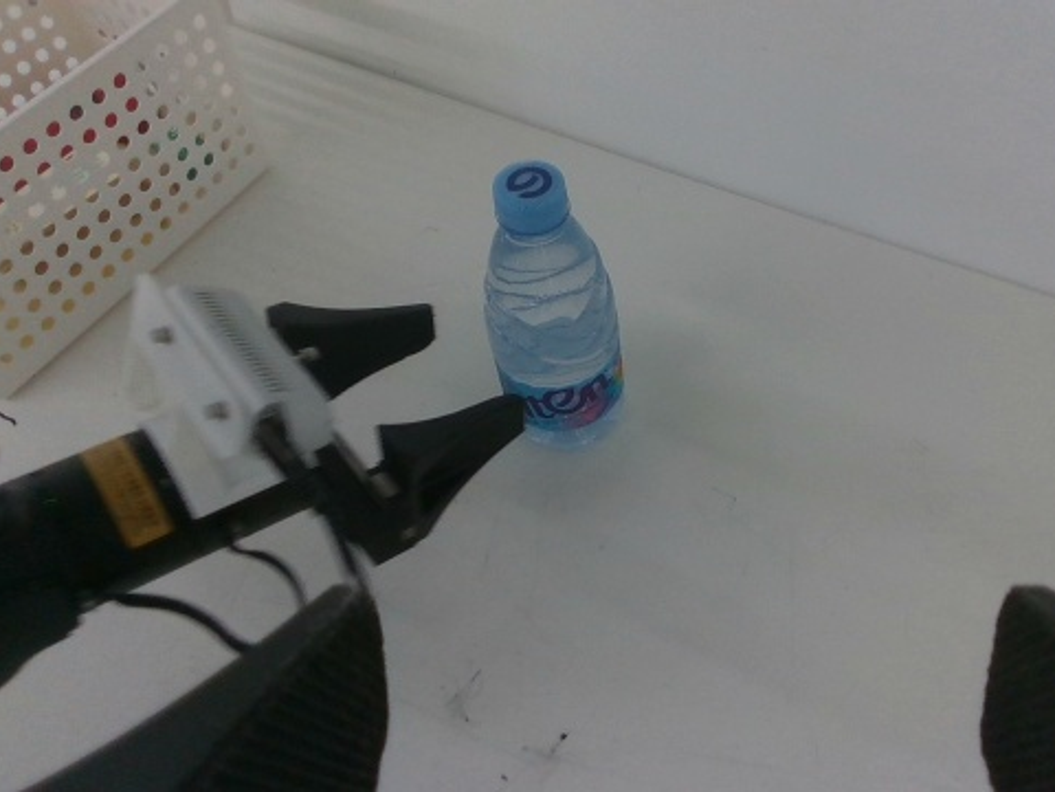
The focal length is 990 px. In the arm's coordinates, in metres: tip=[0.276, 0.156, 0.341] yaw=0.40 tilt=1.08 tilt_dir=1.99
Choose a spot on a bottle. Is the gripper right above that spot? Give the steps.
Bottle: at (554, 331)
Going straight down, the gripper lands: below the picture
Offset right in the picture ≈ -0.050 m
Offset up in the picture ≈ 0.280 m
Picture right, in the arm's axes = (cos(yaw), sin(yaw)) = (cos(0.40), sin(0.40)) = (0.921, 0.389)
Picture up, in the arm's axes = (-sin(yaw), cos(yaw)) = (-0.389, 0.921)
Move = offset right * picture right + offset up * picture up = -0.050 * (0.921, 0.389) + 0.280 * (-0.389, 0.921) = (-0.155, 0.238) m
Target = tip + move = (0.276, 0.156) + (-0.155, 0.238) = (0.121, 0.394) m
Length of the move = sqrt((-0.155)^2 + 0.238^2) = 0.284 m
Lined up (within 0.02 m)? 0.284 >= 0.02, so no
